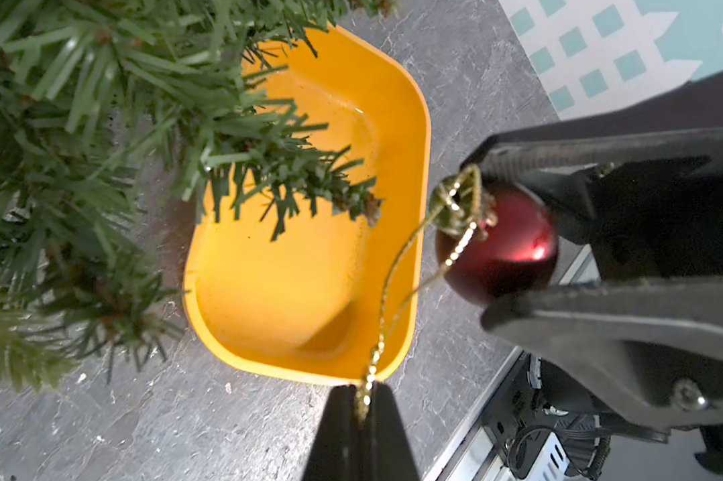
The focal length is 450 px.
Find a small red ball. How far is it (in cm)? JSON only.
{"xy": [507, 260], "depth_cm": 9.6}
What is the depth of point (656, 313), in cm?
8.9
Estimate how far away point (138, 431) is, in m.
0.274
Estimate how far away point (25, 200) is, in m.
0.104
